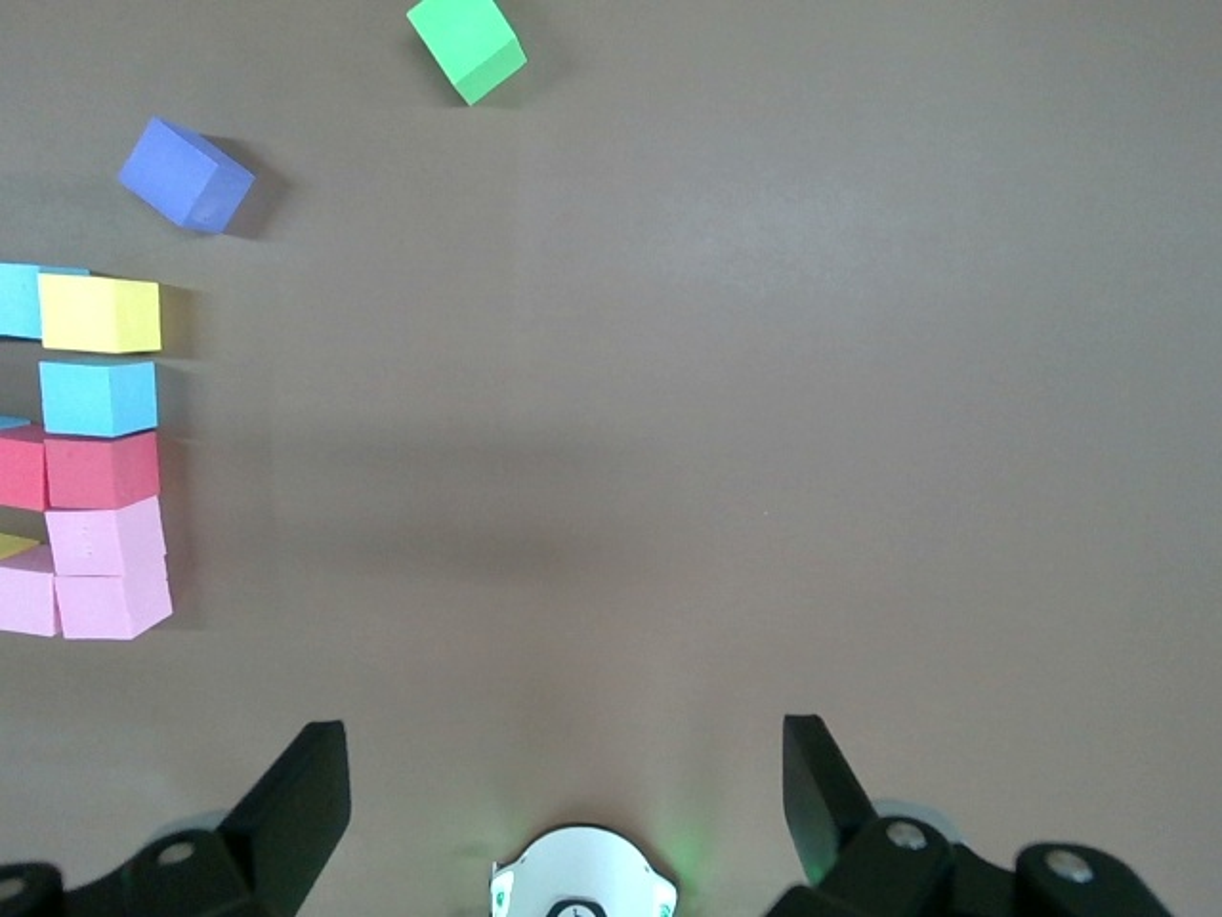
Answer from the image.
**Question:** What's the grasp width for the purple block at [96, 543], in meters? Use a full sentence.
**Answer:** Measured across, the purple block at [96, 543] comes to 0.058 m.

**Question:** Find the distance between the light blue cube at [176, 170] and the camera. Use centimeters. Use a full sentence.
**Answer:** From the viewpoint of this photo, the light blue cube at [176, 170] is 57.7 cm away.

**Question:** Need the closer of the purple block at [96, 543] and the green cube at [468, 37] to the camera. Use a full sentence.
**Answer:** Of the purple block at [96, 543] and the green cube at [468, 37], nearest the camera position is the green cube.

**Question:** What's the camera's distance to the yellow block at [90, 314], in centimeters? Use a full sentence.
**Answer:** Measured from the camera, the yellow block at [90, 314] is 59.7 cm away.

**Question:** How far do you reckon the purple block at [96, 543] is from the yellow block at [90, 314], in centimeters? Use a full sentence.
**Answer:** The distance from the purple block at [96, 543] to the yellow block at [90, 314] is 19.9 cm.

